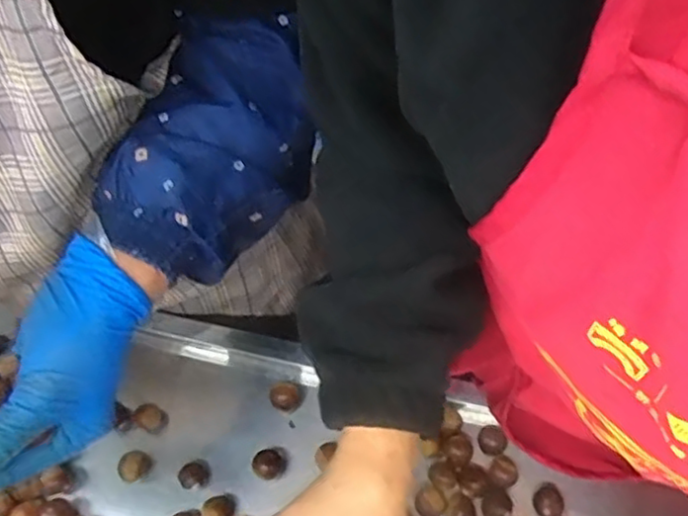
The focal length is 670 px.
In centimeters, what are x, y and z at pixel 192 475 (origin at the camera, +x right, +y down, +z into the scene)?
(-11.7, 16.9, 53.1)

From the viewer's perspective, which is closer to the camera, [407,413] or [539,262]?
[539,262]

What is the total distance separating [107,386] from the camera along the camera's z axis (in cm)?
39.8

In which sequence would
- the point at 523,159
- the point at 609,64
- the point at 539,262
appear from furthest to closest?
the point at 539,262, the point at 523,159, the point at 609,64

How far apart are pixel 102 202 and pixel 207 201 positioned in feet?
0.253

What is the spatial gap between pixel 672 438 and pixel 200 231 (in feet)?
0.900

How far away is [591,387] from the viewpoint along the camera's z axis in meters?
0.290

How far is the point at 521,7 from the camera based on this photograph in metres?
0.191

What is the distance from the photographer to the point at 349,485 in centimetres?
33.8

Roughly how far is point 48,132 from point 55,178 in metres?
0.036

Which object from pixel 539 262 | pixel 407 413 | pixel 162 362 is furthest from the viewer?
pixel 162 362

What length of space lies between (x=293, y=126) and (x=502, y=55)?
25.2 cm

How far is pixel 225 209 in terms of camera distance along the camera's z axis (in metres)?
0.413

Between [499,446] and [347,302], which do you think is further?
[499,446]

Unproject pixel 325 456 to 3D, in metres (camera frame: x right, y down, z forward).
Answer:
(-0.014, 0.153, 0.522)

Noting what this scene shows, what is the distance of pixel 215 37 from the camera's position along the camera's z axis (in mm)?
431

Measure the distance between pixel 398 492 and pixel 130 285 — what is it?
189 mm

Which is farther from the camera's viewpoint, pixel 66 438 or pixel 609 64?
pixel 66 438

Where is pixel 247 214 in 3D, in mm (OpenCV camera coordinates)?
(-62, -28, 440)

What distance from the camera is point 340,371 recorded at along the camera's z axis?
35.8 cm

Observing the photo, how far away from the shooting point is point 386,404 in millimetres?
349

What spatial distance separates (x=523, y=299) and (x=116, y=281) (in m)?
0.228

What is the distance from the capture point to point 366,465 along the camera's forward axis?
34.3cm
